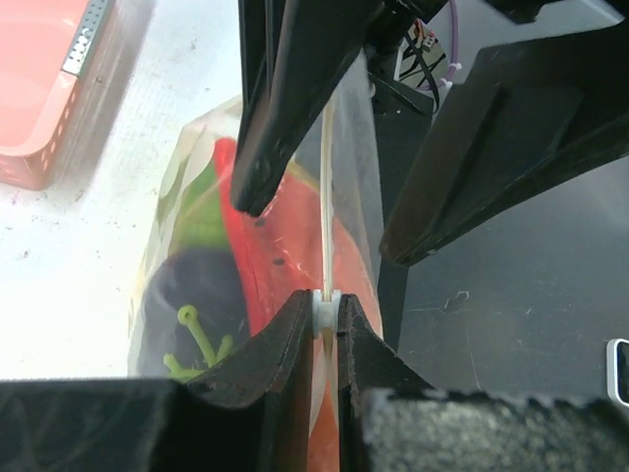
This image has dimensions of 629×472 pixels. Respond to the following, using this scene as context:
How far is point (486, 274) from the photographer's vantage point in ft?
1.598

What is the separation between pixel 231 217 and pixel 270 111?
0.078 metres

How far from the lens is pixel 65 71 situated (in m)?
0.302

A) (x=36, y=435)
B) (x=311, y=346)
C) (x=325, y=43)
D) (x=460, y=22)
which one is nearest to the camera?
(x=36, y=435)

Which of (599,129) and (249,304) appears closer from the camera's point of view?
(599,129)

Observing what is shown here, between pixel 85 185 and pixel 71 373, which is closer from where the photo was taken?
pixel 71 373

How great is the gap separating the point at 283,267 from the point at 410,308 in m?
0.299

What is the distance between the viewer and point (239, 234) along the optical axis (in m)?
0.176

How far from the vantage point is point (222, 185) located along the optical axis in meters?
0.186

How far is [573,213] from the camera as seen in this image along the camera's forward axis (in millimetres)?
565

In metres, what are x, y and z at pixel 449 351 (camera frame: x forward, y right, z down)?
(0.445, 0.135, 0.114)

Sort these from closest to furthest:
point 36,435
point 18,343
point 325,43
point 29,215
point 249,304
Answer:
point 36,435
point 325,43
point 249,304
point 18,343
point 29,215

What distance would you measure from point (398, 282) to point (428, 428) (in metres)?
0.421

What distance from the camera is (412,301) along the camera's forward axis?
445mm

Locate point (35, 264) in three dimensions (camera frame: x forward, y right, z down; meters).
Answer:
(0.342, -0.200, 0.021)

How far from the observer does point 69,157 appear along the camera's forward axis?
0.370m

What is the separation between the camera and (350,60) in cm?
9.7

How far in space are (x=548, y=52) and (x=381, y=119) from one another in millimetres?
381

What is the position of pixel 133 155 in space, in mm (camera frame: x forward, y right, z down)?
(388, -148, -66)

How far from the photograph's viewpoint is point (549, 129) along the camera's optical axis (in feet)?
0.359

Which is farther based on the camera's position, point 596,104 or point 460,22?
point 460,22

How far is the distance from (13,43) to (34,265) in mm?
180

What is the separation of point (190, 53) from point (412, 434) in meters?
0.456
